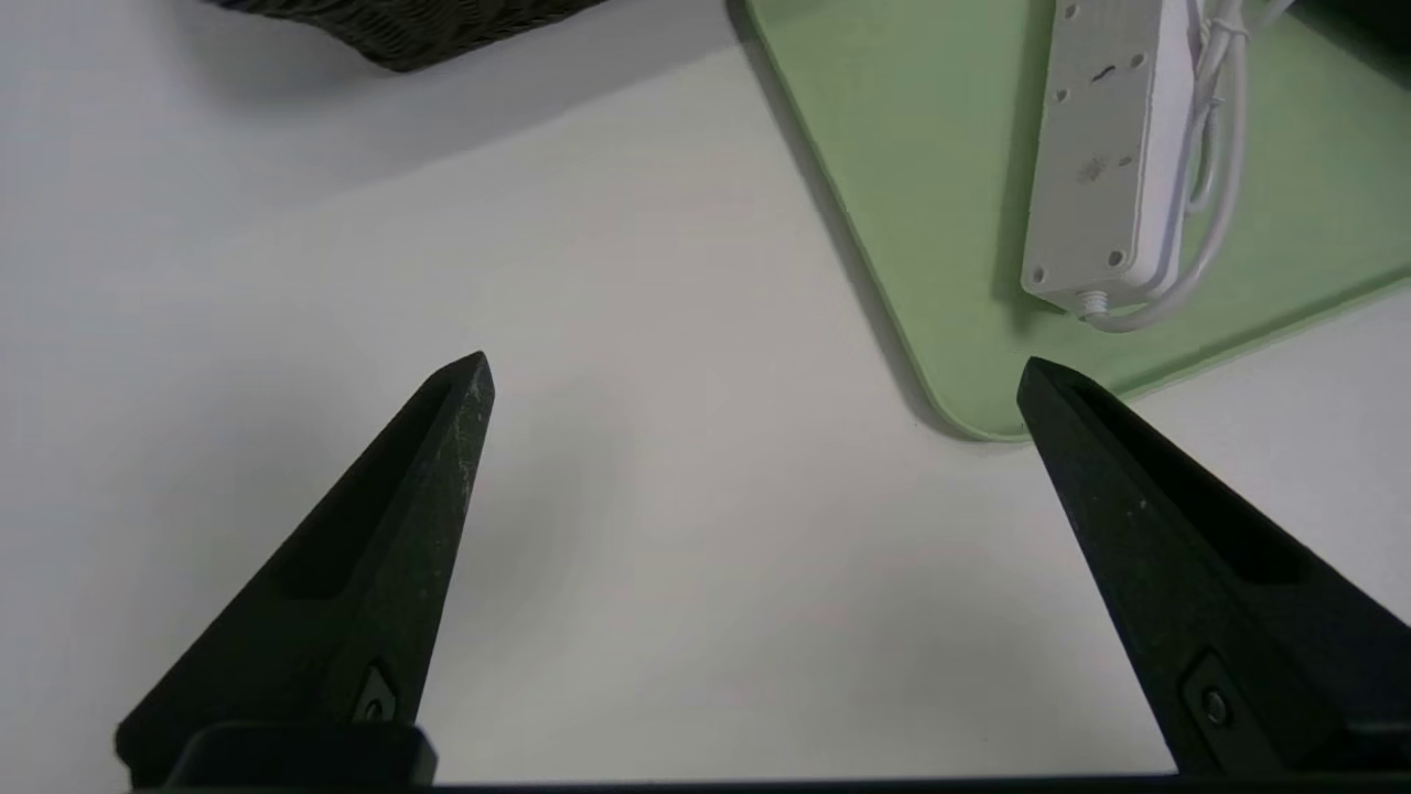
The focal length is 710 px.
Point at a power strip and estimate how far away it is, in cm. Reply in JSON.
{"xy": [1115, 147], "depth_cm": 27.5}
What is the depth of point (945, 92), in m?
0.33
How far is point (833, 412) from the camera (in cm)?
30.7
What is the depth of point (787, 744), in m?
0.28
